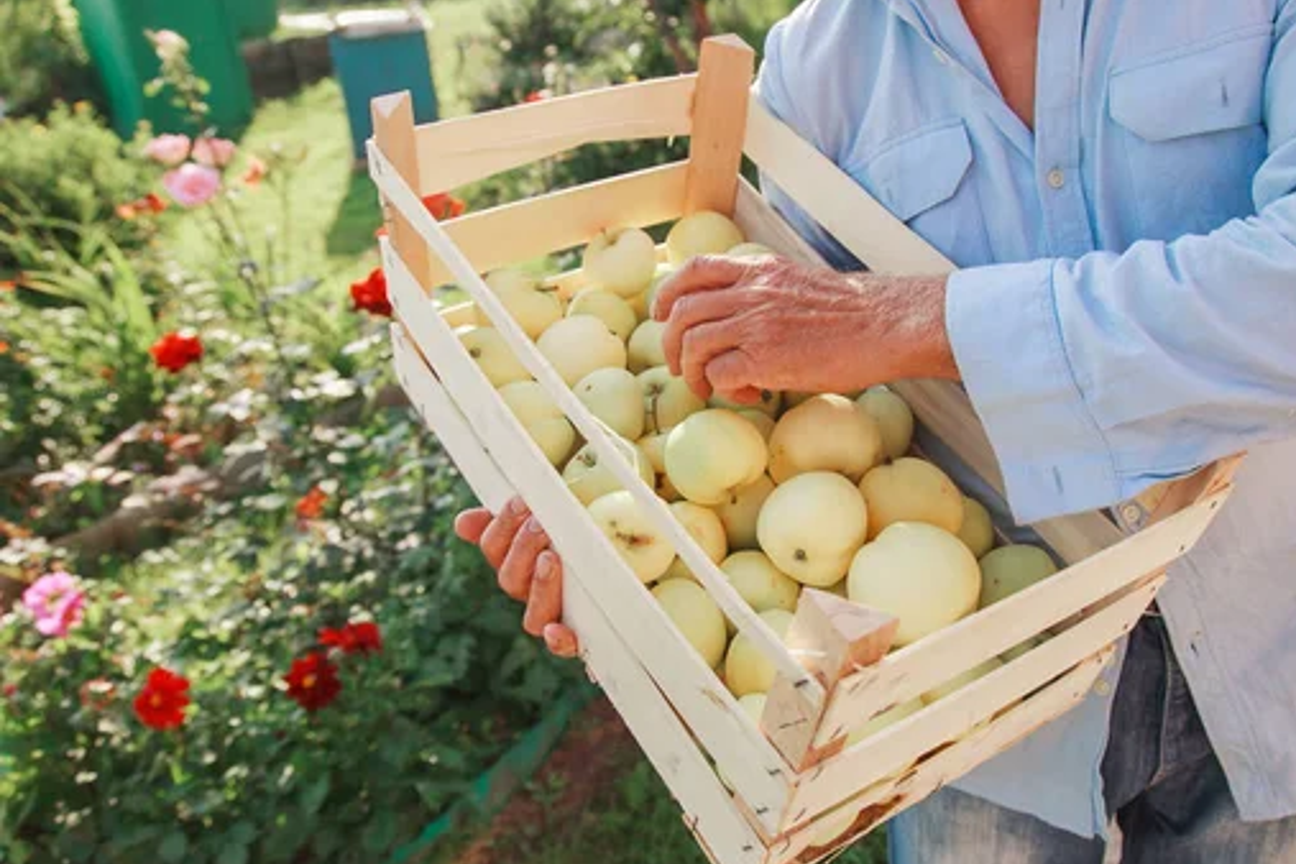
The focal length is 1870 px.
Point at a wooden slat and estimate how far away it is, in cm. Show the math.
Pixel: (594, 555)
Edges: (384, 244), (778, 811)
Size in the image = √((778 − 384)² + (811 − 244)²) = 690 px
Real size ≈ 36.4 cm
Depth = focal length × real size ÷ size in the image = 1870 × 36.4 ÷ 690 = 98.6 cm
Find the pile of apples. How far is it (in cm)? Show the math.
Pixel: (745, 469)
Edges: (438, 295), (1010, 658)
Size in the image = √((1010 − 438)² + (658 − 295)²) = 677 px
Real size ≈ 40.2 cm
Depth = focal length × real size ÷ size in the image = 1870 × 40.2 ÷ 677 = 111.0 cm
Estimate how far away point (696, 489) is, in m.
1.10
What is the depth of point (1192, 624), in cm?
114.3
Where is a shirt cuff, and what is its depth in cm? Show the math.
Pixel: (1028, 389)
Edges: (985, 267), (1072, 512)
Size in the image = √((1072 − 985)² + (512 − 267)²) = 260 px
Real size ≈ 13.9 cm
Depth = focal length × real size ÷ size in the image = 1870 × 13.9 ÷ 260 = 100.0 cm
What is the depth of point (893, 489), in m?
1.10
